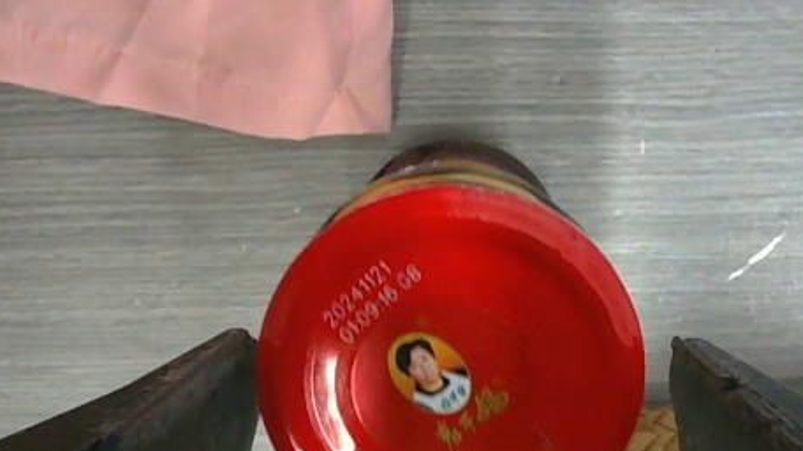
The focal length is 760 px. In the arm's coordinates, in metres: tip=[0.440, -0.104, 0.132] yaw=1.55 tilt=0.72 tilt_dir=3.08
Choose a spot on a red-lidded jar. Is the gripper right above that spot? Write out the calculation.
Red-lidded jar: at (451, 411)
Going straight down, the gripper lands at: (462, 347)
Error right in the picture ~ -0.002 m
Error up in the picture ~ -0.004 m
Picture right, in the arm's axes = (cos(yaw), sin(yaw)) = (cos(1.55), sin(1.55)) = (0.021, 1.000)
Picture up, in the arm's axes = (-sin(yaw), cos(yaw)) = (-1.000, 0.021)
Move = error right * picture right + error up * picture up = -0.002 * (0.021, 1.000) + (-0.004) * (-1.000, 0.021) = (0.004, -0.002) m
Target = tip + move = (0.440, -0.104) + (0.004, -0.002) = (0.444, -0.106) m
Distance to move = sqrt(0.004**2 + (-0.002)**2) = 0.004 m
Lined up (within 0.02 m)? 0.004 < 0.02, so yes
